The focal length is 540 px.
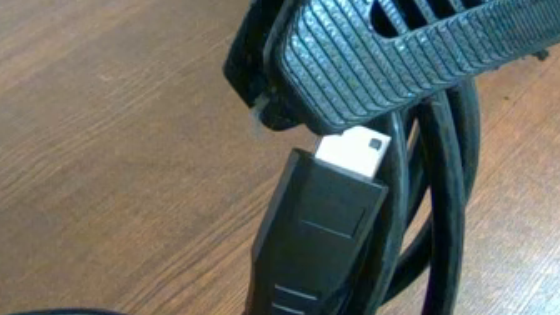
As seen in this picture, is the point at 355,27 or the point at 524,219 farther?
the point at 524,219

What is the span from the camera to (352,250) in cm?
9.4

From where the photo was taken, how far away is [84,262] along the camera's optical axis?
39.4cm

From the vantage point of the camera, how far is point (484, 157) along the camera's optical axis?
49.1 centimetres

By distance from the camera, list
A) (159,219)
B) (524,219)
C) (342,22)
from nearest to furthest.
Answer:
(342,22) < (159,219) < (524,219)

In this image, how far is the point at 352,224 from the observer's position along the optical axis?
0.092 meters

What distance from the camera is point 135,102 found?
49.4cm

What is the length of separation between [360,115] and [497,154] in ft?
1.472

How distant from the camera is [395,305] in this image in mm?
397

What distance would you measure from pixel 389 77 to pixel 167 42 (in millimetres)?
490

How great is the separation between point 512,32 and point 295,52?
35 millimetres

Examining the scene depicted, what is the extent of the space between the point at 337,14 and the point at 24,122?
1.488ft

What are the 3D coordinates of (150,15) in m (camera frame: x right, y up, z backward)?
(-0.134, 0.146, -0.567)

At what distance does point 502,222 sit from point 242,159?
0.726 ft

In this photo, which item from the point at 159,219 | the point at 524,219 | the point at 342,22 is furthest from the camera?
the point at 524,219

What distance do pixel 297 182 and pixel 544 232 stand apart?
1.380ft

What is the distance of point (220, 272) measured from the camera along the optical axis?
40.0 cm

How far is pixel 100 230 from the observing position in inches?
16.19

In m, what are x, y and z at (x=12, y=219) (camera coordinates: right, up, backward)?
(-0.210, -0.048, -0.410)

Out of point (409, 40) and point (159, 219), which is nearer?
point (409, 40)

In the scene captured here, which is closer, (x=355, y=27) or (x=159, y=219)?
(x=355, y=27)

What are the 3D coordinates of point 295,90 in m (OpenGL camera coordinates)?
(0.002, 0.010, -0.081)

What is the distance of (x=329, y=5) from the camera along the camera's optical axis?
0.260ft
